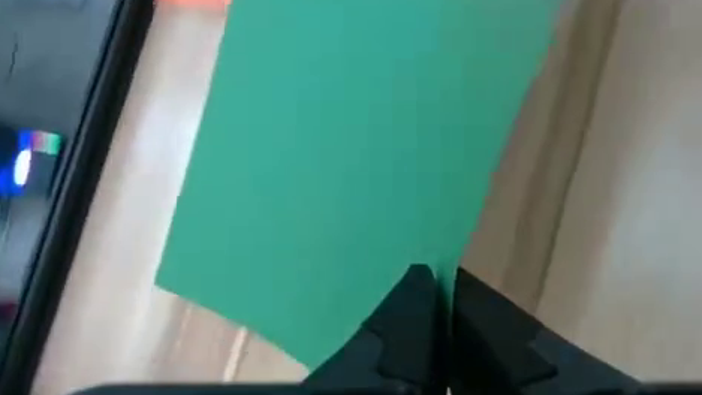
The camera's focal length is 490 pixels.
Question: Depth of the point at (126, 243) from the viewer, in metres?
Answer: Approximately 0.370 m.

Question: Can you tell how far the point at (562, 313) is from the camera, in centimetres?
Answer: The point at (562, 313) sits about 20.2 cm away.

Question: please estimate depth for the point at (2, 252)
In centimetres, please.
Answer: About 40.5 cm from the camera.

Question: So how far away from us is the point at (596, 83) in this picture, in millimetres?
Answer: 215 mm.

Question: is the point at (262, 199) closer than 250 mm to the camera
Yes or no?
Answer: yes

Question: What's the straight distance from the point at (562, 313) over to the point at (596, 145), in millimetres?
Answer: approx 77 mm

